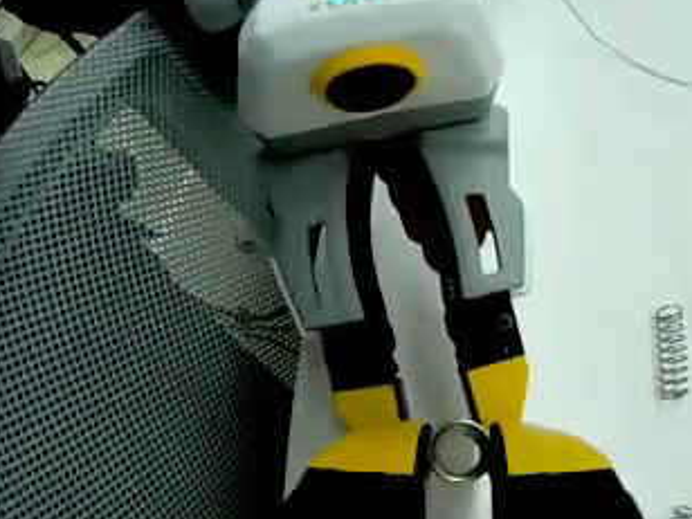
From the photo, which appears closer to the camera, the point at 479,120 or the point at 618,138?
the point at 479,120

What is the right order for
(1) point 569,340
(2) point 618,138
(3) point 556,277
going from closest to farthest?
1. (1) point 569,340
2. (3) point 556,277
3. (2) point 618,138

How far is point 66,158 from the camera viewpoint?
0.596ft

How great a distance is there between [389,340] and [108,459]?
140mm

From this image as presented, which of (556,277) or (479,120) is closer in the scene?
(479,120)

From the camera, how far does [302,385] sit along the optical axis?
240mm

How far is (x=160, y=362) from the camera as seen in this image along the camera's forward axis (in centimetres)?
21.4

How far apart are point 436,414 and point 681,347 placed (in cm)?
13.4

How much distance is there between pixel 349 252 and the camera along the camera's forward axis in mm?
153

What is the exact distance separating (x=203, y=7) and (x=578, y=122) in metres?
0.292

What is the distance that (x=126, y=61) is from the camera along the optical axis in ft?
0.647

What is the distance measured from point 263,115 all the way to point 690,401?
0.236 meters

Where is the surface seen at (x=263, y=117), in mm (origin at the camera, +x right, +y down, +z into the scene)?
(-24, -38, 126)

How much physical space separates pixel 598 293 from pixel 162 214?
233mm

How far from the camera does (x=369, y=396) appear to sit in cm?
15.1

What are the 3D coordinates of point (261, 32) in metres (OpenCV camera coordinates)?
(-0.021, -0.048, 0.095)

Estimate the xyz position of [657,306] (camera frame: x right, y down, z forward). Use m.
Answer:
(0.169, 0.031, 0.221)

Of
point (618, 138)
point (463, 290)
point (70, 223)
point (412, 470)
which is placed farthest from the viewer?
point (618, 138)

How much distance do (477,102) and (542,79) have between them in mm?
261

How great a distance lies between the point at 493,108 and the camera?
0.480 ft

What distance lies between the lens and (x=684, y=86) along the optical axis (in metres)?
0.314

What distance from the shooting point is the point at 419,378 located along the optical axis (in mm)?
230

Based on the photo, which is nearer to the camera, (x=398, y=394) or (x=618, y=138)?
(x=398, y=394)
